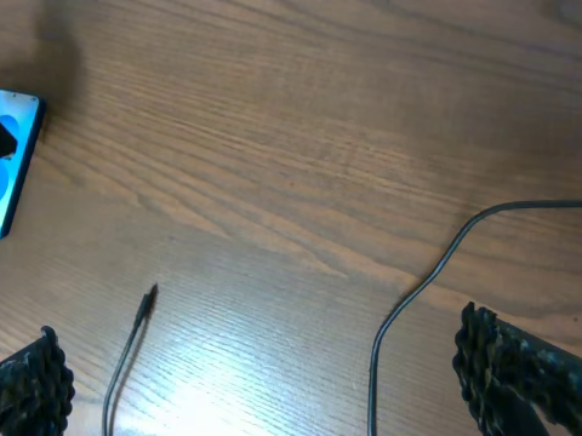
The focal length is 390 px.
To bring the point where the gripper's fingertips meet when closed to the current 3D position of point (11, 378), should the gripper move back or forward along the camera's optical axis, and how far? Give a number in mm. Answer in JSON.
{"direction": "back", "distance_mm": 24}

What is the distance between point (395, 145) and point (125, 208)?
253mm

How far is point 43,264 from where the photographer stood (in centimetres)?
37.2

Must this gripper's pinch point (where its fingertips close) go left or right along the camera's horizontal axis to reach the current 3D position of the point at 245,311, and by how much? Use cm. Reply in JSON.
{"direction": "left", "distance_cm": 3.0}

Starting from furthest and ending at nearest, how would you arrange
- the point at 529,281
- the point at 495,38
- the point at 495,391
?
the point at 495,38, the point at 529,281, the point at 495,391

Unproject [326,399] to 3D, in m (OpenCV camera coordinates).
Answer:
(0.028, 0.146, 0.322)

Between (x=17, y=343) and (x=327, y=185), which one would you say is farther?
(x=17, y=343)

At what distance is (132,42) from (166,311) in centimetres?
27.2

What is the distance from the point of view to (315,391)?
1.061 feet

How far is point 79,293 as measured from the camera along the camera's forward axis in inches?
14.30

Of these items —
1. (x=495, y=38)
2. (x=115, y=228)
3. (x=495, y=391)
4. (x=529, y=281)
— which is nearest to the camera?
(x=495, y=391)

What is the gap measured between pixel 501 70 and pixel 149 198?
320 mm

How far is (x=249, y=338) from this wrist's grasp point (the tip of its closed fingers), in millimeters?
252

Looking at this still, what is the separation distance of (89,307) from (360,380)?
25.6 cm

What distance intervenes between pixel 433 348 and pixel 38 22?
511 mm

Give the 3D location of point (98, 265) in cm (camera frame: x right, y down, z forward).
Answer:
(-18.6, 4.6, 36.3)

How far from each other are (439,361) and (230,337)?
0.167 metres

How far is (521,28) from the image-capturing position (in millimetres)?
334

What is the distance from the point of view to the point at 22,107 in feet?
1.261

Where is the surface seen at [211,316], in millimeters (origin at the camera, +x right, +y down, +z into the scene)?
(-70, 87, 343)

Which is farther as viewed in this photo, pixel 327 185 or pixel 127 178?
pixel 127 178

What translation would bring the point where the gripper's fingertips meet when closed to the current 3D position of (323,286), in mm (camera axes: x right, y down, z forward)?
(36, 22, 238)

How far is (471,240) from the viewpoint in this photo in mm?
321

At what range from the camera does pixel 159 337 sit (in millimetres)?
347

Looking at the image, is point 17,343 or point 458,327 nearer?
point 458,327

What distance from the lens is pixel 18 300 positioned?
37.2 cm

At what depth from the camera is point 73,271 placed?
367 mm
